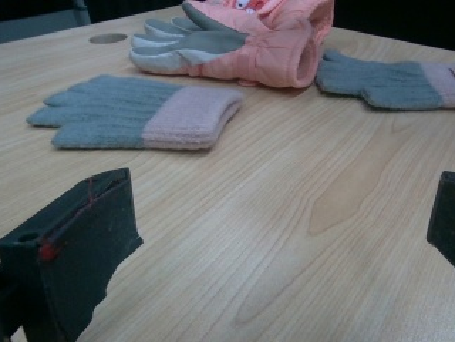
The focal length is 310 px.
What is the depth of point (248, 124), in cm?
24.6
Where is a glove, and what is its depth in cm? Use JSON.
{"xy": [114, 111], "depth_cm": 24.1}
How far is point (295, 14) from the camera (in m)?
0.309
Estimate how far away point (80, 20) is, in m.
1.451
